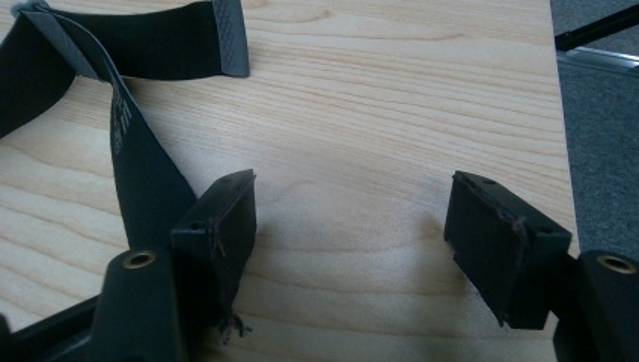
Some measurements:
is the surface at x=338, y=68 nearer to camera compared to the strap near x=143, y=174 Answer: no
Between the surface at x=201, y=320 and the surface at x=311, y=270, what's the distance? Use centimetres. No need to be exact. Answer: 4 cm
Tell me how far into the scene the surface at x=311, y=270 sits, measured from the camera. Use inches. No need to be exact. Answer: 4 in
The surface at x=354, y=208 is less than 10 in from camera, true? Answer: yes
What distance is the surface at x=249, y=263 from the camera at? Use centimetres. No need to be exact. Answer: 11 cm
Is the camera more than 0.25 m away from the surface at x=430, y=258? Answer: no
